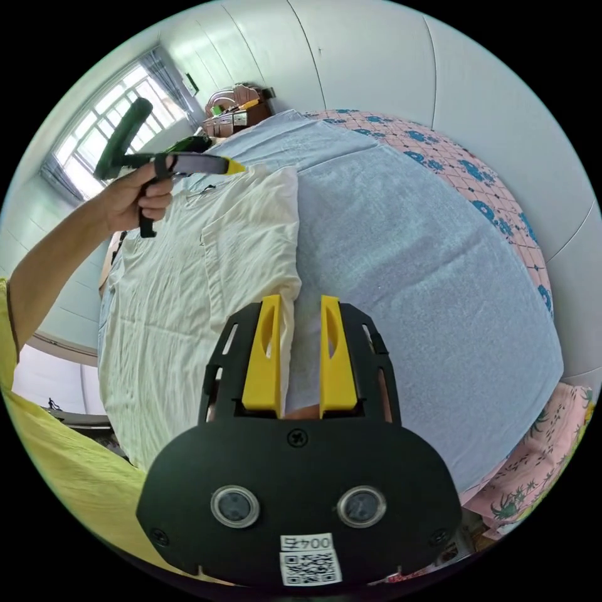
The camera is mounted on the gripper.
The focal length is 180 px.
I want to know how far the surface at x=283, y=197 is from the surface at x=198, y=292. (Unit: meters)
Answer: 0.210
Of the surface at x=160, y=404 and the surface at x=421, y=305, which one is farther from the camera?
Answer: surface at x=160, y=404
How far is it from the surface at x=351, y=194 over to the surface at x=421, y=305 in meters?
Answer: 0.207
